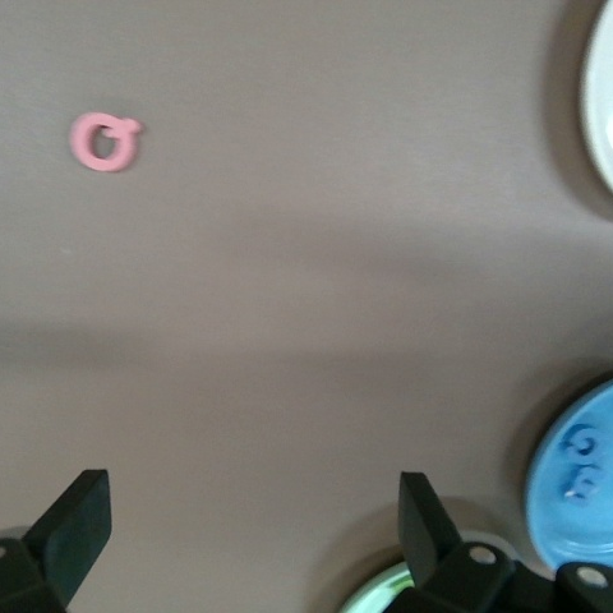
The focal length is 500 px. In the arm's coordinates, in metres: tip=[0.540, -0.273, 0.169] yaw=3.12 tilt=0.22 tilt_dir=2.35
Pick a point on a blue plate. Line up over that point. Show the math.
Blue plate: pixel (608, 478)
Spot straight below the gripper: (228, 344)
Gap right in the picture ≈ 0.310 m
Gap up in the picture ≈ -0.138 m
Picture right, in the arm's axes = (cos(yaw), sin(yaw)) = (cos(3.12), sin(3.12)) = (-1.000, 0.022)
Picture up, in the arm's axes = (-sin(yaw), cos(yaw)) = (-0.022, -1.000)
Move = gap right · picture right + gap up · picture up = 0.310 · (-1.000, 0.022) + (-0.138) · (-0.022, -1.000) = (-0.307, 0.145) m
Target = tip + move = (0.540, -0.273) + (-0.307, 0.145) = (0.233, -0.128) m
Distance to move = √((-0.307)² + 0.145²) = 0.340 m
Already lined up (within 0.02 m)? 0.340 ≥ 0.02, so no
